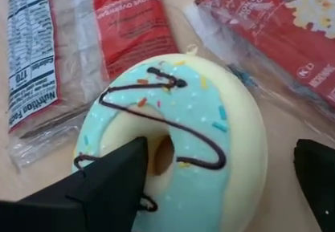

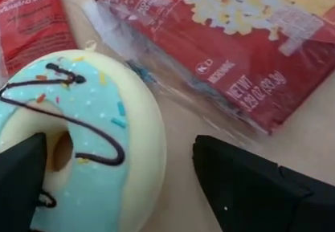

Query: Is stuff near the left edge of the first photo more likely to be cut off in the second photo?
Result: yes
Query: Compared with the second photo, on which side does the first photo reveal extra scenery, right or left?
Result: left
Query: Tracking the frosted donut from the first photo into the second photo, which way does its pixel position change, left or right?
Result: left
